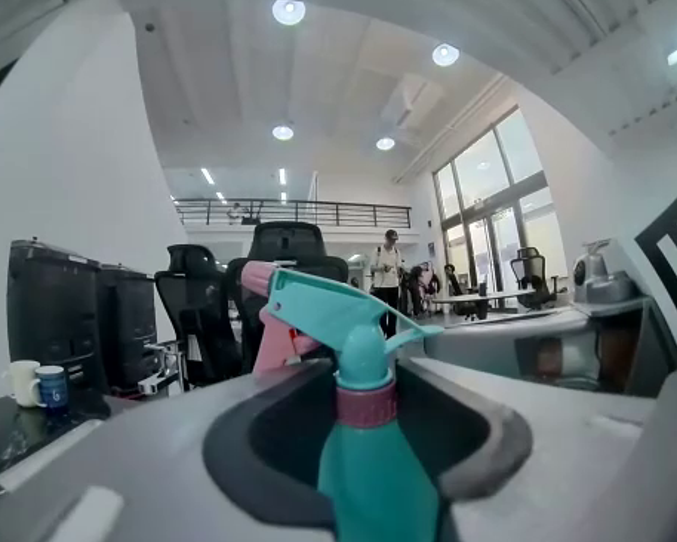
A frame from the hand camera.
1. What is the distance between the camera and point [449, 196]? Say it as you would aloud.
five hundred seventy-four centimetres
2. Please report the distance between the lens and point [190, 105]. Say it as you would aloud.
four hundred thirty-five centimetres
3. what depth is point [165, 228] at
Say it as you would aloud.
three hundred nine centimetres
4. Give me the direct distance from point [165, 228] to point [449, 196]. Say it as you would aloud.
six hundred seventy-one centimetres
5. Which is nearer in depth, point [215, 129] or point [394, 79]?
point [394, 79]
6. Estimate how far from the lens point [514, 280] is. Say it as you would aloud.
three hundred ninety-nine centimetres
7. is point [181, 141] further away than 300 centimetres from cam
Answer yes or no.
yes
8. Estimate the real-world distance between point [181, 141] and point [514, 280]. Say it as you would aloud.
nine hundred fifty-one centimetres
